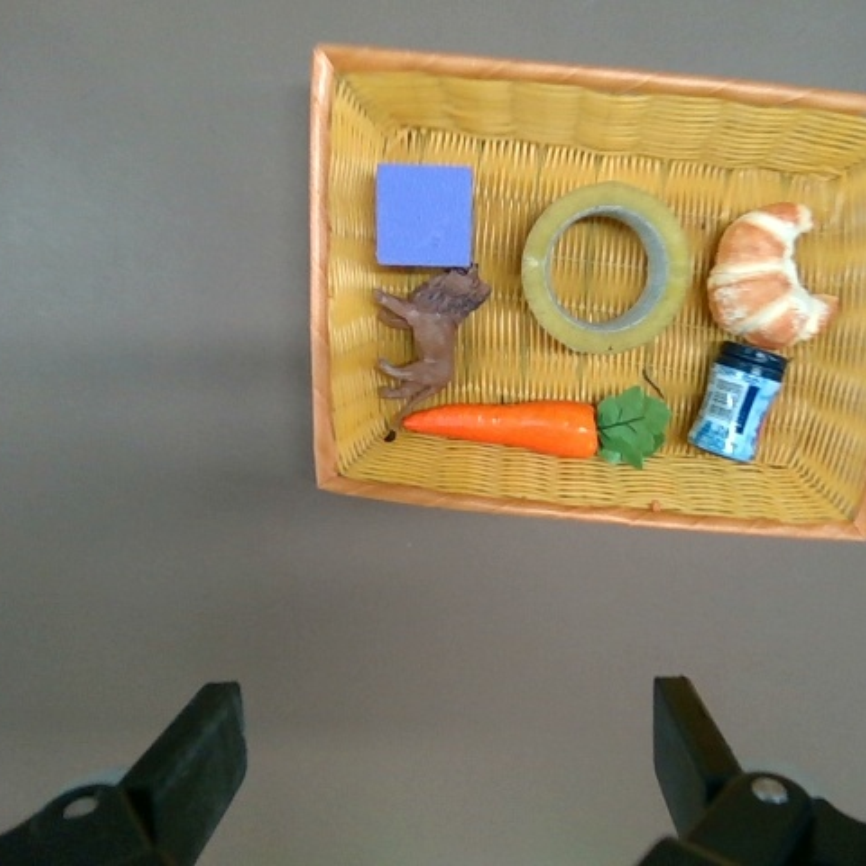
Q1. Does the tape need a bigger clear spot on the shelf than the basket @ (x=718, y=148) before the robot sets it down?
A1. no

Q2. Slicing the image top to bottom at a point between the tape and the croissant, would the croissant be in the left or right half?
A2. right

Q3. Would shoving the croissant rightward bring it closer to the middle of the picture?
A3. no

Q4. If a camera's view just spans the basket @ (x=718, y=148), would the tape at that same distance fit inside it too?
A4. yes

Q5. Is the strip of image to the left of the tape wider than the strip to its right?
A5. yes

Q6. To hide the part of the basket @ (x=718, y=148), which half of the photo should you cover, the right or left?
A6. right

